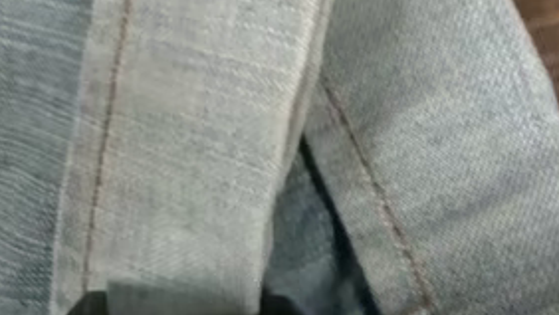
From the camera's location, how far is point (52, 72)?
0.314ft

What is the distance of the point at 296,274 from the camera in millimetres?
94

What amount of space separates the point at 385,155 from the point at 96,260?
0.138ft

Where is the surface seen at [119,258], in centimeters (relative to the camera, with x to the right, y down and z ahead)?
(-2.2, 1.4, 8.7)

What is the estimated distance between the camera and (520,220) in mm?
88

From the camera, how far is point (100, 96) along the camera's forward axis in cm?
8.8

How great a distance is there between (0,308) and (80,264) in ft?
0.074

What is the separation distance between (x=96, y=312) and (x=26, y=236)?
24mm

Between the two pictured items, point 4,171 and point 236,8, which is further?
point 4,171

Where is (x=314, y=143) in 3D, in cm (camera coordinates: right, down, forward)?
(0.4, -0.2, 9.0)

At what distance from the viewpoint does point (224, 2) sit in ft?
0.259

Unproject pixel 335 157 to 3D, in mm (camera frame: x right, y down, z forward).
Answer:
(7, 0, 90)

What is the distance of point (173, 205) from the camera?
0.084 meters

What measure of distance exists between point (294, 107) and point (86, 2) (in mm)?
38

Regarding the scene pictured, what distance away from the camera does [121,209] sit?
0.087 meters

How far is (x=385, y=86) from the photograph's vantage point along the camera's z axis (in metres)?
0.088

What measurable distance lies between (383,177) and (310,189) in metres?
0.010

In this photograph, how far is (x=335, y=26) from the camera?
8.7cm
